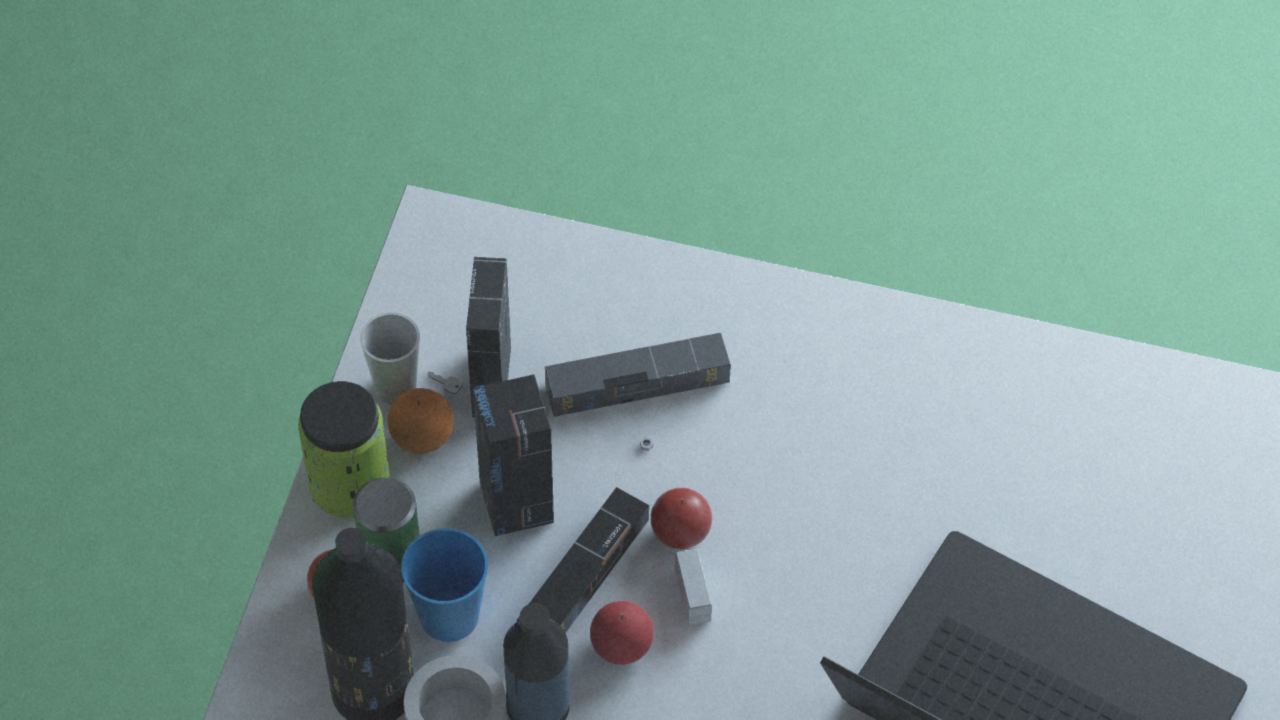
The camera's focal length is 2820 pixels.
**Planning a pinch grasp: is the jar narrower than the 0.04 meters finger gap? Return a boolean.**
False

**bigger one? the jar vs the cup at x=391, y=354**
The jar.

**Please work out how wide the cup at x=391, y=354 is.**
Maybe 0.06 meters.

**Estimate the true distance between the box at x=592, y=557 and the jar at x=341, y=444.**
0.29 meters or so.

